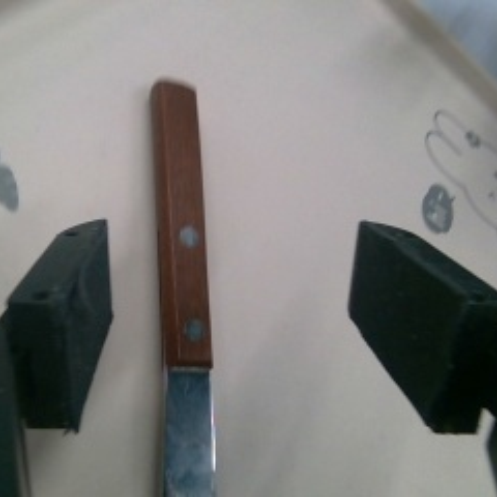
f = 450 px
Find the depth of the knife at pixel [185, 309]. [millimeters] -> 128 mm
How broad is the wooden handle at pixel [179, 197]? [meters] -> 0.014 m
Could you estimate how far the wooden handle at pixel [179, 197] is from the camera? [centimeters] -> 14.1 cm
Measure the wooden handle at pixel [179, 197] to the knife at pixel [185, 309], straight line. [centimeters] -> 3.6 cm
